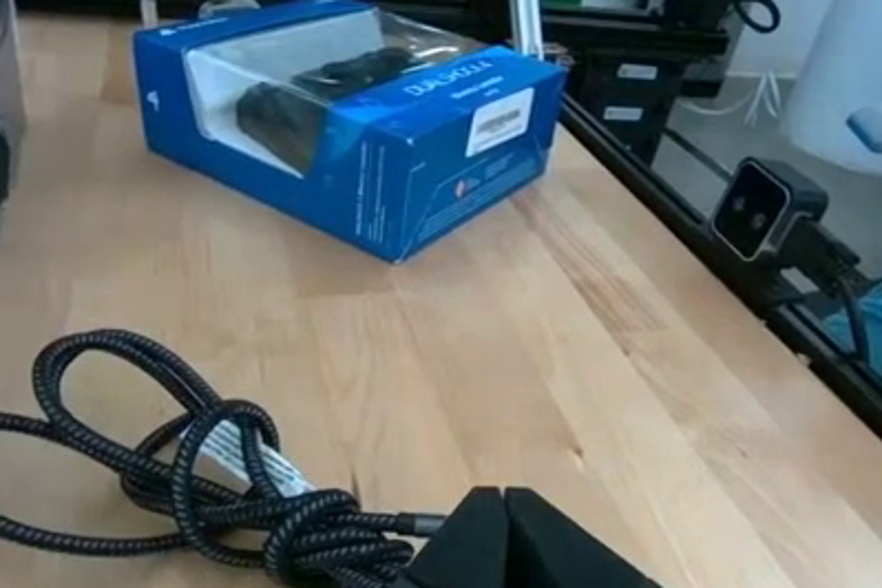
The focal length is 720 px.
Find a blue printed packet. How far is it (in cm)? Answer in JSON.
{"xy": [350, 107], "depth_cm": 34.2}
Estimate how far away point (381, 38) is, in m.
0.49
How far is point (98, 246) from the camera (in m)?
0.34
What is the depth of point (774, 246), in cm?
38.0
